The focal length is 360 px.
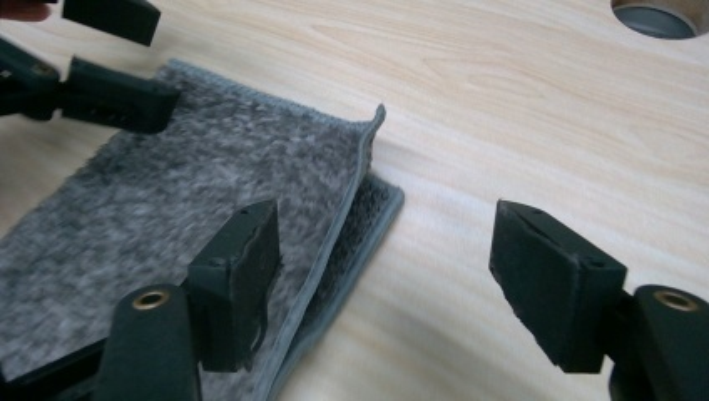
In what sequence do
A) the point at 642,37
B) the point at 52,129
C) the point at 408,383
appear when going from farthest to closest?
the point at 52,129
the point at 642,37
the point at 408,383

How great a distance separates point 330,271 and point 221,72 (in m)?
0.138

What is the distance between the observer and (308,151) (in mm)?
163

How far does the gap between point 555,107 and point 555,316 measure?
0.132 metres

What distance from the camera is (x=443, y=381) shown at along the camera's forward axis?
0.412ft

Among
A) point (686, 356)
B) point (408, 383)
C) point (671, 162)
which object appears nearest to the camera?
point (686, 356)

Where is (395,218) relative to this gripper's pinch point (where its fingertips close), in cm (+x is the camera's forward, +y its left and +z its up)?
(4.3, -0.9, -0.1)

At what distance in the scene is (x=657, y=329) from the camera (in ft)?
0.180

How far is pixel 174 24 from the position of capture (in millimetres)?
236

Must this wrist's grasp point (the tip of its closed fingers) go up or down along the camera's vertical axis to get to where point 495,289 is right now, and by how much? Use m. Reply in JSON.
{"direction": "down", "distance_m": 0.028}

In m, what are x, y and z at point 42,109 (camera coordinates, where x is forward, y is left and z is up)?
(0.135, 0.117, 0.034)

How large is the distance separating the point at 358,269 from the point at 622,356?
0.310 feet

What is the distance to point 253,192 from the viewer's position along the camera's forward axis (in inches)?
6.37

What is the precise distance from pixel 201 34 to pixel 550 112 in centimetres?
20.7

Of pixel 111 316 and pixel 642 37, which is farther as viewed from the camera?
pixel 642 37

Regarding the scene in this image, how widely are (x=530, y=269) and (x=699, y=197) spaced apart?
11.9 centimetres

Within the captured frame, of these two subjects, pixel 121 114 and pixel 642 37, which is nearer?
pixel 121 114

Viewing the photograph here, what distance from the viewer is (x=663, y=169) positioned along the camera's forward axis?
15.1 centimetres

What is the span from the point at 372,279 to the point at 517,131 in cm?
9.6

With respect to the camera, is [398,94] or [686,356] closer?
[686,356]

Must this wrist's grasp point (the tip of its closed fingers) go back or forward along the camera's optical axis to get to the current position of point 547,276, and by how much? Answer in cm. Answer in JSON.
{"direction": "back", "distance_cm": 3.8}

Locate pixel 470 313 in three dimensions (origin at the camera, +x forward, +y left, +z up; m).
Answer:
(0.135, -0.043, -0.042)

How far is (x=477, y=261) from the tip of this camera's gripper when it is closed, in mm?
53

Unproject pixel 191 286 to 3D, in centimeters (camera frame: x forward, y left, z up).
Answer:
(6.7, 3.0, -1.6)

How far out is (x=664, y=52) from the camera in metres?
0.178

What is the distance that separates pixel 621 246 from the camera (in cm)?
13.9

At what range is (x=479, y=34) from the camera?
0.199 meters
